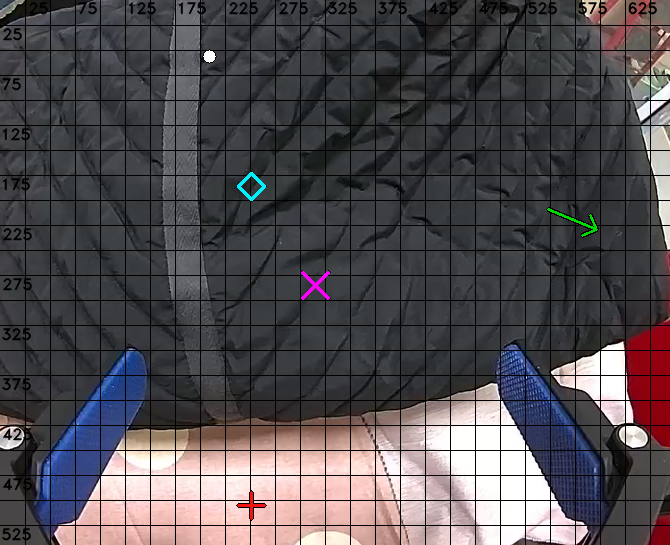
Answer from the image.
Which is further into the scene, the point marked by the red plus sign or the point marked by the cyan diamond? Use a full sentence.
Given the point marked by the red plus sign and the point marked by the cyan diamond, the farther one from the lens is the point marked by the red plus sign.
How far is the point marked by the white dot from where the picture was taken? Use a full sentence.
The camera depth at the point marked by the white dot is 17.4 cm.
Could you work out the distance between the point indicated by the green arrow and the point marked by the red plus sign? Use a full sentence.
The distance of the point indicated by the green arrow from the point marked by the red plus sign is about 31.1 cm.
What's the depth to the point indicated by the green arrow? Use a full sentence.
The camera is separated from the point indicated by the green arrow by 21.3 cm.
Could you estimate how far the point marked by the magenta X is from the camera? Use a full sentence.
The z-distance from the camera to the point marked by the magenta X is 19.3 cm.
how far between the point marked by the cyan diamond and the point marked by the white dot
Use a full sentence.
The estimated distance from the point marked by the white dot to the point marked by the cyan diamond is 6.5 cm.
